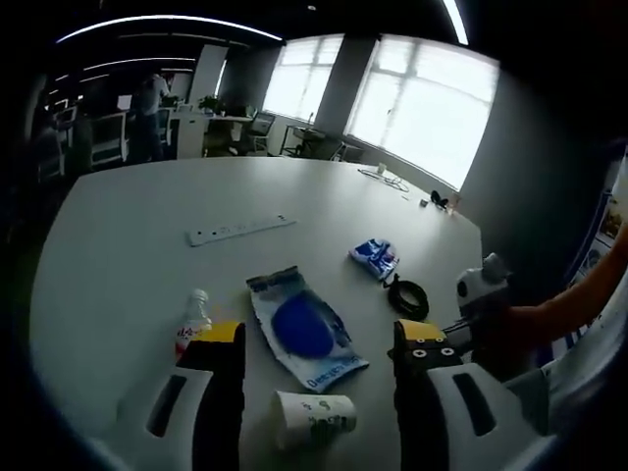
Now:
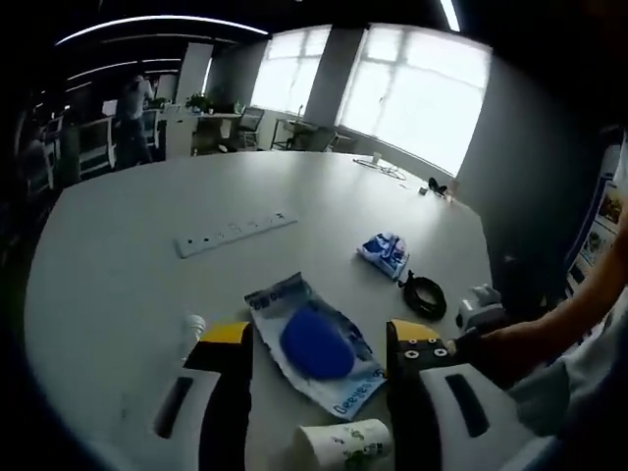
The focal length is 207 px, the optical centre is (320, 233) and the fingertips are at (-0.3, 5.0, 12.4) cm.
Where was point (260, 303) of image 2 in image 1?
[259, 287]
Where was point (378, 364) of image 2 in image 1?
[353, 352]
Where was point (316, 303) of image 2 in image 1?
[307, 293]
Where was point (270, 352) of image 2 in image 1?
[260, 327]
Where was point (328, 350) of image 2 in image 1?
[311, 334]
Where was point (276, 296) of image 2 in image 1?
[273, 283]
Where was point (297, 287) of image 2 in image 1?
[292, 278]
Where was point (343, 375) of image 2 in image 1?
[322, 356]
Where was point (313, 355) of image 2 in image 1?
[298, 336]
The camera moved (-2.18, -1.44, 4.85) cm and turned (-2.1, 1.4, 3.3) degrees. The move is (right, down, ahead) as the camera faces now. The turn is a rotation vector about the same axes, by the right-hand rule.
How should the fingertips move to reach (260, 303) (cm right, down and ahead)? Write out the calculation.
In image 1: (259, 287)
Lens distortion: small
Corrected for the turn = (259, 287) rotated by (2.1, -1.4, -3.3) degrees = (257, 283)
Disparity in y = 283 - 303 = -20 px
Pixels from centre = 283 - 233 = 50 px
Depth = (focal length * move down - pixels from centre * move ahead) / disparity = (207 * (-1.44) - 50 * 4.85) / (-20) = (-298.08 - 242.5) / (-20) = -540.58 / (-20) = 27.0 cm
Right of the camera ≈ -8.4 cm
Down from the camera ≈ 9.9 cm
From the fingertips = (right, down, depth) - fingertips = (-8.4, 9.9, 27.0) - (-0.3, 5.0, 12.4) = (-8.1, 4.9, 14.6) cm
Would closing now pinch that exact spot? no
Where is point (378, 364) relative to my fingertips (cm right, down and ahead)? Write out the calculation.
In image 1: (353, 352)
Lens distortion: too large to triangulate
Depth ≈ 23.6 cm
Right of the camera ≈ 8.0 cm
Down from the camera ≈ 18.2 cm
From the fingertips = (right, down, depth) - fingertips = (8.0, 18.2, 23.6) - (-0.3, 5.0, 12.4) = (8.3, 13.2, 11.2) cm
Would closing now pinch that exact spot? no
